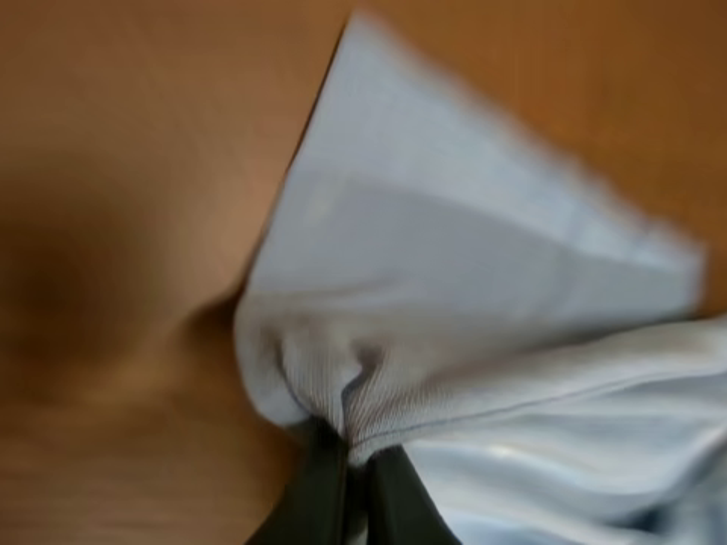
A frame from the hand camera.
From the viewpoint of this photo, the cloth at 464,286 is 17.7 centimeters away.
The left-right offset of the cloth at 464,286 with respect to the end effector is 3.8 centimeters right.
